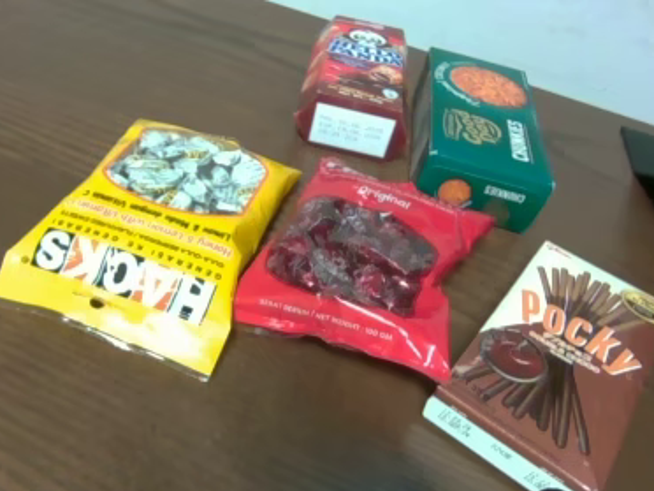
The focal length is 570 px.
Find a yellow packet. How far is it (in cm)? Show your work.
Position in the image: (127, 263)
Edge pixels: (63, 201), (237, 277)
Size in the image = √((237 − 63)² + (277 − 201)²) = 190 px
Real size ≈ 9.8 cm
Depth = focal length × real size / size in the image = 570 × 9.8 / 190 = 29.4 cm
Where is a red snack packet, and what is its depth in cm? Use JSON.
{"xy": [338, 284], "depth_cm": 27.5}
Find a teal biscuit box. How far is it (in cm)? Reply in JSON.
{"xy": [479, 159], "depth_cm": 34.6}
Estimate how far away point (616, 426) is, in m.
0.246
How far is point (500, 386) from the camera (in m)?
0.252
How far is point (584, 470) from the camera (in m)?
0.231
